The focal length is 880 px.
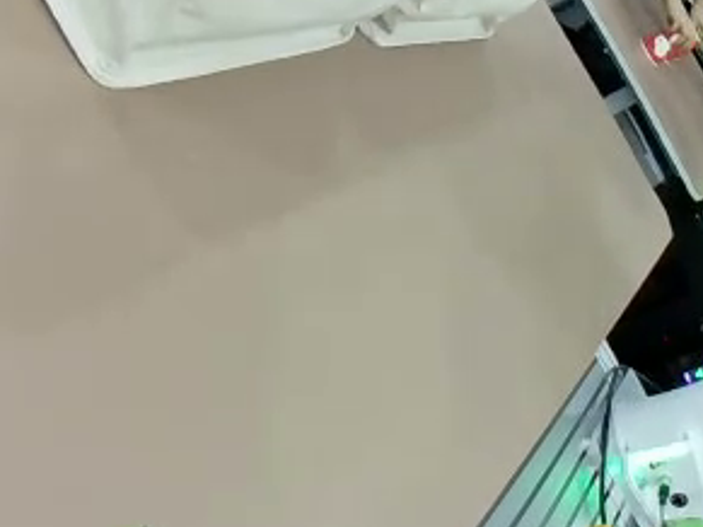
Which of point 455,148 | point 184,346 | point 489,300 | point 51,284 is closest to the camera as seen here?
point 51,284

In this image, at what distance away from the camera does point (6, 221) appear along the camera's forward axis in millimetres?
352

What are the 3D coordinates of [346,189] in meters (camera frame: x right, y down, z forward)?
(-0.003, -0.047, 0.562)

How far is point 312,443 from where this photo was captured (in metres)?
0.434

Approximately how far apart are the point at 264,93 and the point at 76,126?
160mm

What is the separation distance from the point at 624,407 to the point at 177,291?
822 millimetres

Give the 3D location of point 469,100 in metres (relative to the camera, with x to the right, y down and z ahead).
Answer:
(0.108, -0.150, 0.790)

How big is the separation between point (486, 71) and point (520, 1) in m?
0.079

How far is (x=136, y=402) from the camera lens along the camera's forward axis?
1.190 feet

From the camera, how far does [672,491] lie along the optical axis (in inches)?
39.90

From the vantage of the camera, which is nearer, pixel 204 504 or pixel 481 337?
pixel 204 504

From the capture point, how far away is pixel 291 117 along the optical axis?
0.552 meters

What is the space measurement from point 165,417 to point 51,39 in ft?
0.653

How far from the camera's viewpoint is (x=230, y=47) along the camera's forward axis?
1.625 ft

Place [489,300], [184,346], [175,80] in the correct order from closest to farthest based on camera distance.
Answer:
1. [184,346]
2. [175,80]
3. [489,300]

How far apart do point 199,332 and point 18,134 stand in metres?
0.126

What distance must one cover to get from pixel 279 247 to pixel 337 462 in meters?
0.123

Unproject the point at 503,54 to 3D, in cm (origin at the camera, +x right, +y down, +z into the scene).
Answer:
(16.2, -22.7, 91.9)

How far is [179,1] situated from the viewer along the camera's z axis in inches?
15.89

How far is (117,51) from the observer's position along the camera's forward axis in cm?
42.4

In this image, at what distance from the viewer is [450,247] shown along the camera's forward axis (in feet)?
2.079

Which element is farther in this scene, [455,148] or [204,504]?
[455,148]

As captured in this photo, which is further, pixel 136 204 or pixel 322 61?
pixel 322 61
